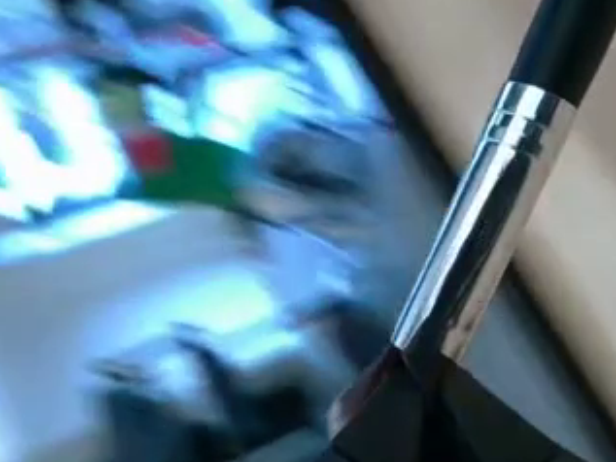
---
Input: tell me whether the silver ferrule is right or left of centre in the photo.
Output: right
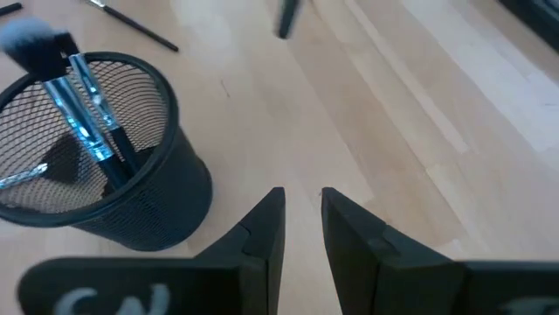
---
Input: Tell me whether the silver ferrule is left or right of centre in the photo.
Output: left
